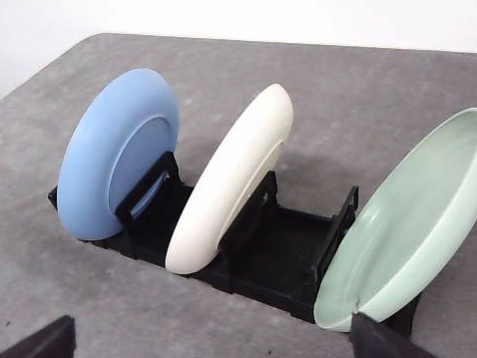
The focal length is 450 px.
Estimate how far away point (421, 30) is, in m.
0.652
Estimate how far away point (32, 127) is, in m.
0.807
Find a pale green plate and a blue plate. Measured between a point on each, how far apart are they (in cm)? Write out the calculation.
Pale green plate: at (411, 226), depth ≈ 38.4 cm
Blue plate: at (128, 127), depth ≈ 43.4 cm
Offset in the image plane ≈ 26.7 cm
Depth offset = 43.4 − 38.4 = 5.0 cm
Straight-line distance = √(offset in the image plane² + depth offset²) = √(26.7² + 5.0²) = 27.2 cm
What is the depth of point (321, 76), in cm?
68.7
